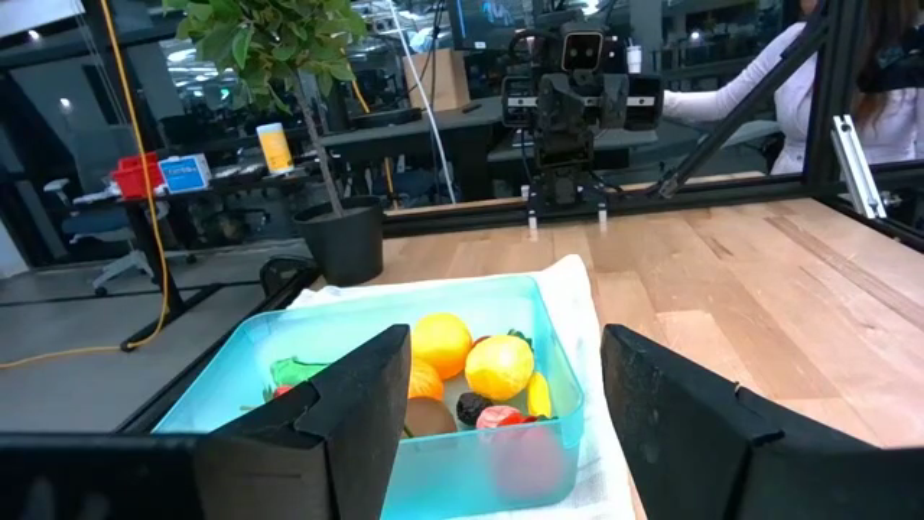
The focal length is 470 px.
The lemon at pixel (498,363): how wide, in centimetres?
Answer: 4.5 centimetres
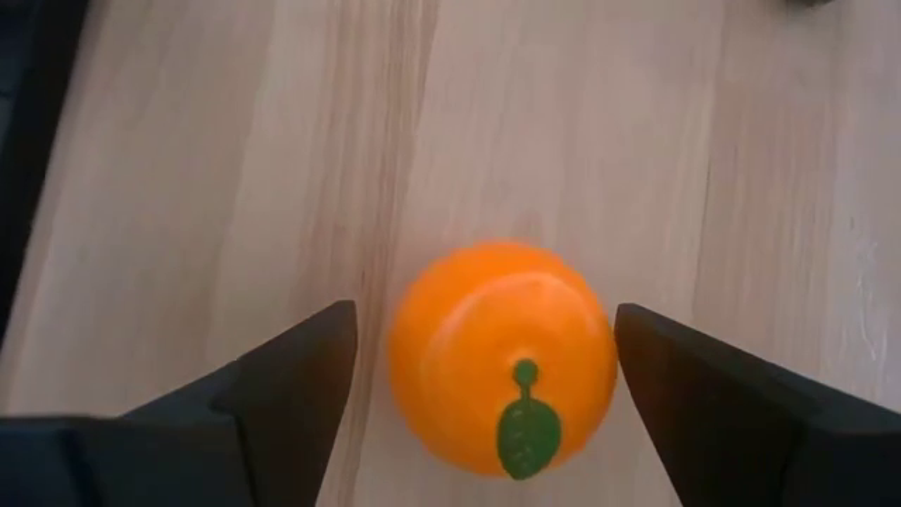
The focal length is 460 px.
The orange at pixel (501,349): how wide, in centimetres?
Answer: 4.6 centimetres
